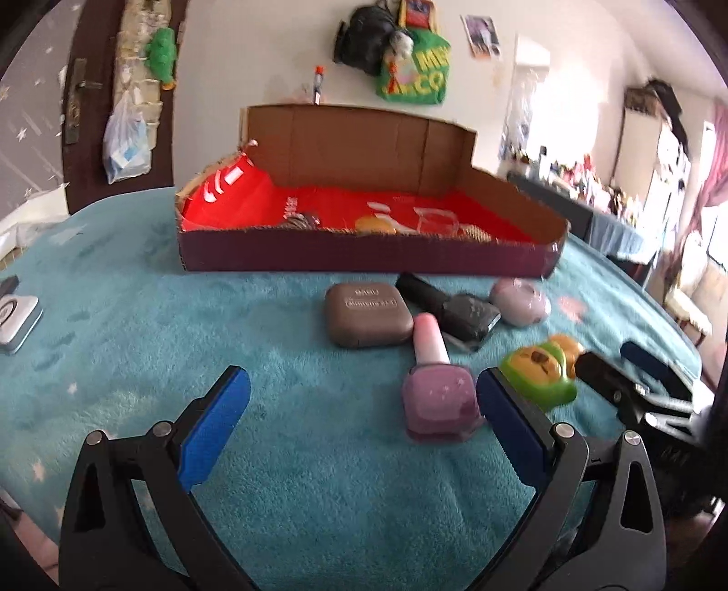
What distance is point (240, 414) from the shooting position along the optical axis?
0.315ft

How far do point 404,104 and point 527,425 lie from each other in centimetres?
143.0

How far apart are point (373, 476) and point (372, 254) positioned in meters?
0.15

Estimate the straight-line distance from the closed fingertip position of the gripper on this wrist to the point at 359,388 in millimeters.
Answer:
14

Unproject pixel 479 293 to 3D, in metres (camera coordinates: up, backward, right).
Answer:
(-0.003, -0.223, 0.100)

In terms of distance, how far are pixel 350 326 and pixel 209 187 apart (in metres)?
0.20

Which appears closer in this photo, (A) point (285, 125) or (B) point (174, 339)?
(B) point (174, 339)

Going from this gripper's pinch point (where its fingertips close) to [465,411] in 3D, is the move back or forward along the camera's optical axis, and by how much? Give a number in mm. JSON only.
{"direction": "back", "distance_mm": 25}

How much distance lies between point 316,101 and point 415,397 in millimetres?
1226

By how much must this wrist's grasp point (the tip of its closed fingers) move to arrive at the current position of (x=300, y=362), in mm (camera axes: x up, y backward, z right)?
(-3, -10, -32)

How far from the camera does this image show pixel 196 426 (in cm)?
6.6

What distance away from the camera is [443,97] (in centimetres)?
103.9

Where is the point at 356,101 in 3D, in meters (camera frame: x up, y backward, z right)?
(0.881, -1.096, -0.025)

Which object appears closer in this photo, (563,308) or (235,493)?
(235,493)

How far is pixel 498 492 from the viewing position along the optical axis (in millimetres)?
86

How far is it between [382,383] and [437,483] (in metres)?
0.06

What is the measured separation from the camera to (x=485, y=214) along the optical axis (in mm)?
365

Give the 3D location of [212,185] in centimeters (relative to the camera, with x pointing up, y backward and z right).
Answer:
(10.6, -24.1, -15.1)

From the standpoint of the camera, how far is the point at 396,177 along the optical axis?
0.43 metres

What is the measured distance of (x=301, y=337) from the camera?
15.6 cm

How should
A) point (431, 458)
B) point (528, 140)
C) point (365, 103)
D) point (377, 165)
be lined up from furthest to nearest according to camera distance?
point (528, 140)
point (365, 103)
point (377, 165)
point (431, 458)

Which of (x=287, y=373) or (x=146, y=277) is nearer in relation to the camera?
(x=287, y=373)

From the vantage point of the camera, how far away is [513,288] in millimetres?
190

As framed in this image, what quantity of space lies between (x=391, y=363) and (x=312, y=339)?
0.05 meters

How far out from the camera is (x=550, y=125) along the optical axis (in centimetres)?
126.3

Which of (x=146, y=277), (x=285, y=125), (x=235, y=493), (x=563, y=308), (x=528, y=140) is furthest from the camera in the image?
(x=528, y=140)

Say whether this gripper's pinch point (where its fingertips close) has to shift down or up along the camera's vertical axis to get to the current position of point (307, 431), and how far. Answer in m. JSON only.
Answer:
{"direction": "down", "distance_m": 0.026}
